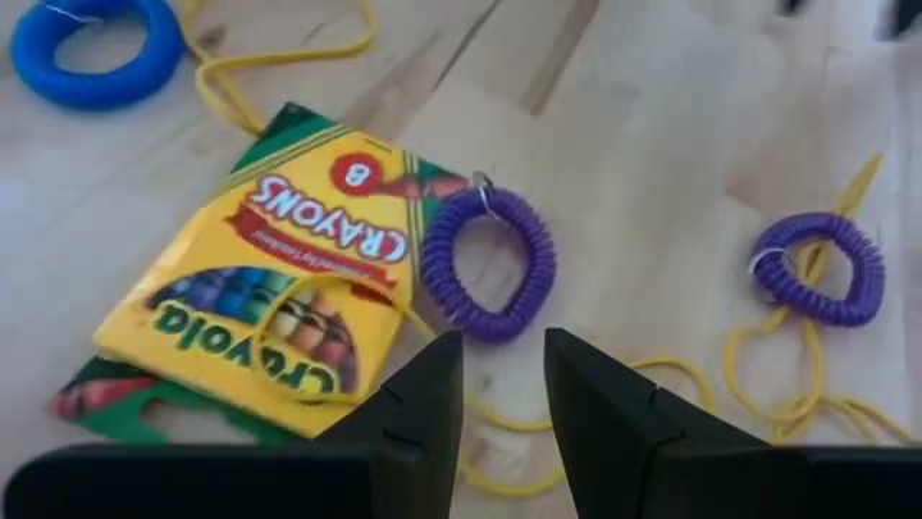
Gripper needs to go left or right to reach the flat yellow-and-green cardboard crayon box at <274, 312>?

Left

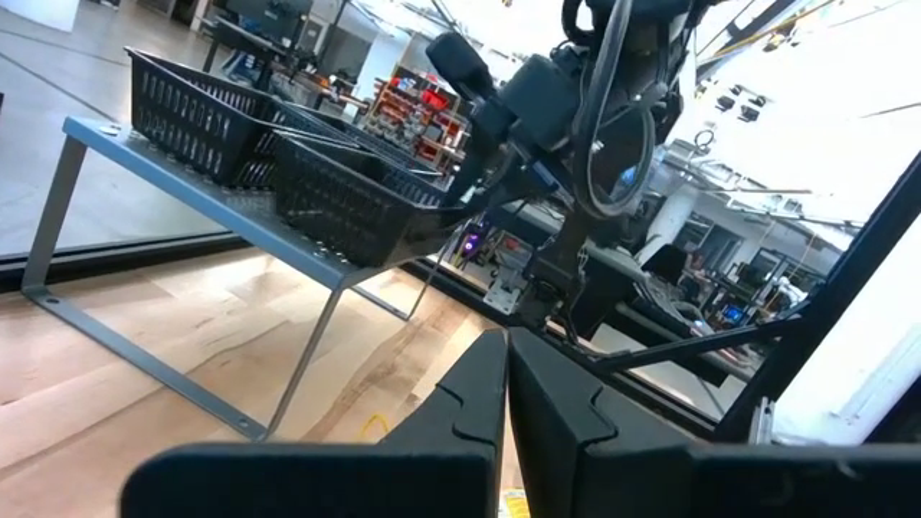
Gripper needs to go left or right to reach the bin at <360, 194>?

Left

